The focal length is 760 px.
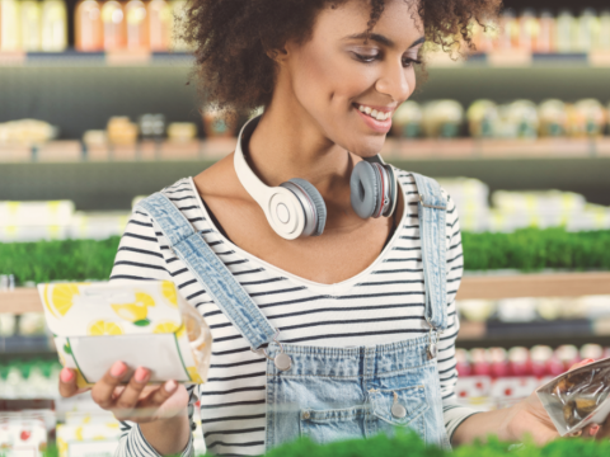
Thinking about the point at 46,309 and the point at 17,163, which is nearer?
the point at 46,309

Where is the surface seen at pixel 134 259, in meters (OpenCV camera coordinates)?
(-0.23, 0.04, 1.05)

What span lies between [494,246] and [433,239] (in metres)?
0.92

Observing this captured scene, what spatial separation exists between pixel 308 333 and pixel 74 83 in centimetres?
280

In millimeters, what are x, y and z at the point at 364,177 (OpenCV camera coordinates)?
(87, -76, 1120)

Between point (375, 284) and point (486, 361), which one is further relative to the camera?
point (486, 361)

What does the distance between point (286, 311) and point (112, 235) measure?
1065mm

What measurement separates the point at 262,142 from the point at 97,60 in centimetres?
202

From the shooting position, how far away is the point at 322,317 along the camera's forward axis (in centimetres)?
105

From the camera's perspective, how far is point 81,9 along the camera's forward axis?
3.08 metres

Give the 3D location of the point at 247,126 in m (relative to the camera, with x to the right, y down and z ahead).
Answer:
(-0.09, -0.16, 1.23)

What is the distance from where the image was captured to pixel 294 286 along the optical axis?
106cm

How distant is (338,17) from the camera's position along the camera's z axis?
3.39ft

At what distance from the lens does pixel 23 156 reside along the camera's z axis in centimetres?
302

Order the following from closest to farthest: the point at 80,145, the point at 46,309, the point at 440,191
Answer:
the point at 46,309 → the point at 440,191 → the point at 80,145

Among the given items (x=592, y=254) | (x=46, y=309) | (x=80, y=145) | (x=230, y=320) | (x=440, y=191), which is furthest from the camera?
(x=80, y=145)

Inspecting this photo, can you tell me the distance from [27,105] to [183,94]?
70 centimetres

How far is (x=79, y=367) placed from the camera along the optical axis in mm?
795

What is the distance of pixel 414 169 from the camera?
3558mm

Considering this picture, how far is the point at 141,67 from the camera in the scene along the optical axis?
137 inches

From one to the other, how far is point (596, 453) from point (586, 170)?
341 centimetres

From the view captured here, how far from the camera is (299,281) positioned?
1065 mm
